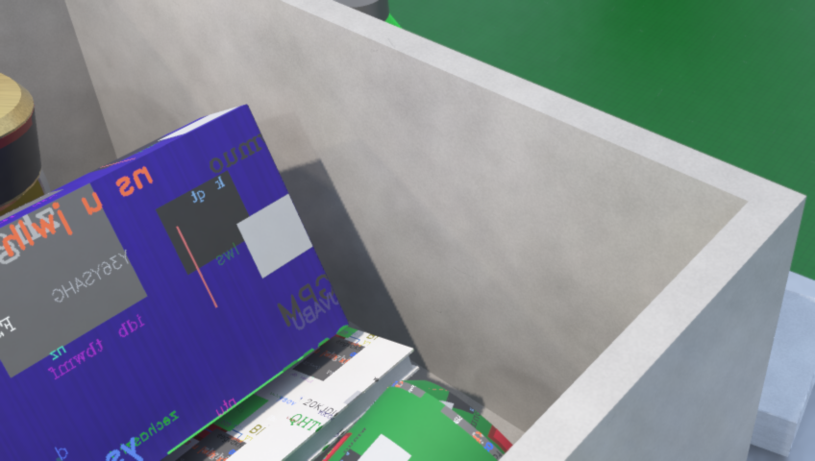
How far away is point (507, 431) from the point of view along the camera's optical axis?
1.453ft

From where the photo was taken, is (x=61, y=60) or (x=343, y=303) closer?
(x=343, y=303)

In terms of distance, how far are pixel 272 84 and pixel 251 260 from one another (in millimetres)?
79

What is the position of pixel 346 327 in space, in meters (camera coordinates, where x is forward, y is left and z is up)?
(0.432, 0.025, -0.040)

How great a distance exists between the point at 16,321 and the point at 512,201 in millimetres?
166

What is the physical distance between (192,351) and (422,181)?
0.103 metres

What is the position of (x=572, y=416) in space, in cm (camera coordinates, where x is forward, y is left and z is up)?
(24.0, -3.7, -4.2)

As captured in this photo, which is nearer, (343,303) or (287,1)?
(287,1)

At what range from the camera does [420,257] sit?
0.422 m

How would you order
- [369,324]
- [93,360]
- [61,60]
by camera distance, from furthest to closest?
1. [61,60]
2. [369,324]
3. [93,360]

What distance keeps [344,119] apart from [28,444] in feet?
0.530

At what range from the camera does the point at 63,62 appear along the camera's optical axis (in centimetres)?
53.2

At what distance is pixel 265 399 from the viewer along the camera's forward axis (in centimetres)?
40.2

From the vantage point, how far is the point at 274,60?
0.416 m

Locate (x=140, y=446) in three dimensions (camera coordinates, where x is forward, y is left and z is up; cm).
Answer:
(35.8, 9.0, -7.3)

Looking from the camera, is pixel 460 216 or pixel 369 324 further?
pixel 369 324

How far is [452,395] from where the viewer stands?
0.343 meters

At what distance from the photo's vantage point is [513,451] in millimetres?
234

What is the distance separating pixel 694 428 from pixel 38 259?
0.685 ft

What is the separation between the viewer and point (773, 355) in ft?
1.433

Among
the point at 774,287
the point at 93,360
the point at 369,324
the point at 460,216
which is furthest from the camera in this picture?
the point at 369,324

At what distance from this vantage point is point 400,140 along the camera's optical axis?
0.387m

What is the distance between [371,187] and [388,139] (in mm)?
32
